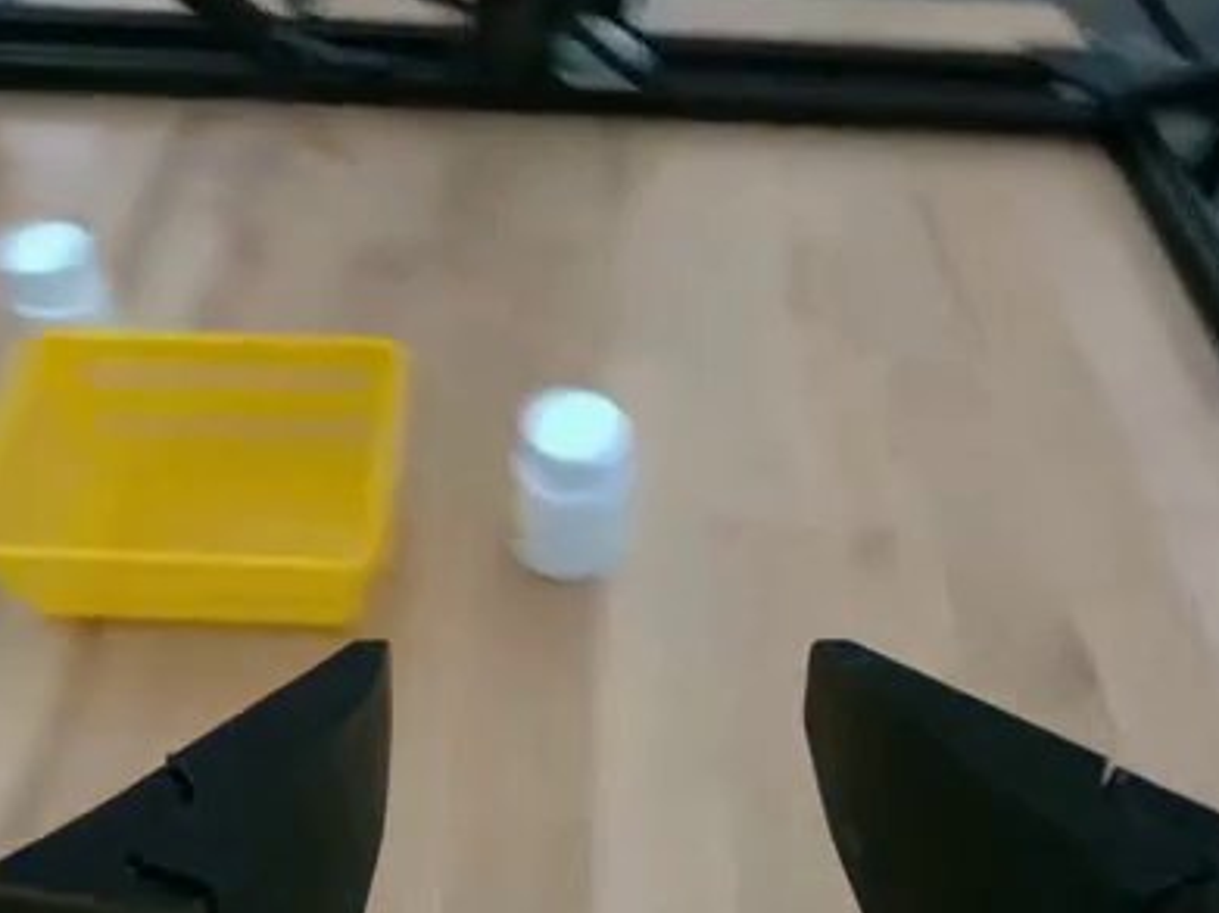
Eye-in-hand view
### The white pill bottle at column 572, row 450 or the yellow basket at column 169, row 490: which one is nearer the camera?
the white pill bottle

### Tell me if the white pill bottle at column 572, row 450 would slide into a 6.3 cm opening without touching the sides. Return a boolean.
true

